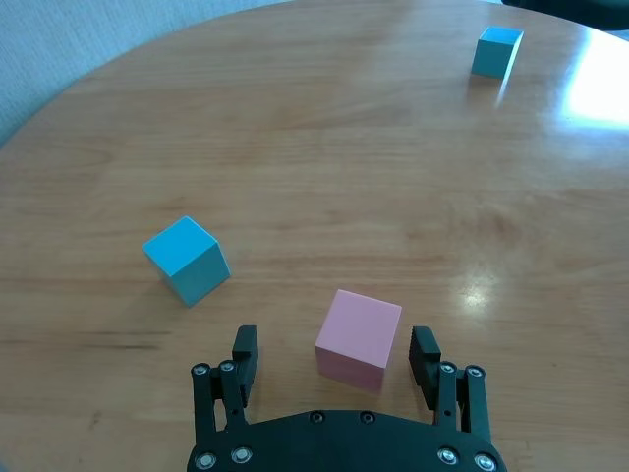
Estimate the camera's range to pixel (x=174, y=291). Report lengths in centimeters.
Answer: About 22 centimetres
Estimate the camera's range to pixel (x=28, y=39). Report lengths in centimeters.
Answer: About 36 centimetres
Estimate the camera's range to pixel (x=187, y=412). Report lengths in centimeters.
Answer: About 18 centimetres
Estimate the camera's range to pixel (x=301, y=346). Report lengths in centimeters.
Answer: About 19 centimetres
